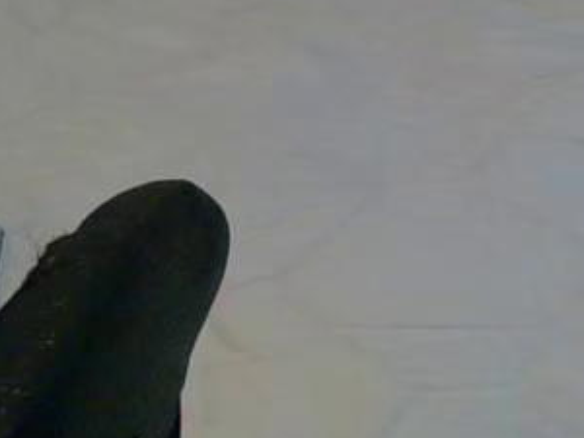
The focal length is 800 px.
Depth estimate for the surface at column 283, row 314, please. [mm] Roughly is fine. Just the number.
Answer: 370
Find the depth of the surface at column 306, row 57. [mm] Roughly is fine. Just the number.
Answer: 529
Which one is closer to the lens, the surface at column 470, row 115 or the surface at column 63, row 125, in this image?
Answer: surface at column 470, row 115
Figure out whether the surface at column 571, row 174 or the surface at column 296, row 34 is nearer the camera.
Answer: surface at column 571, row 174
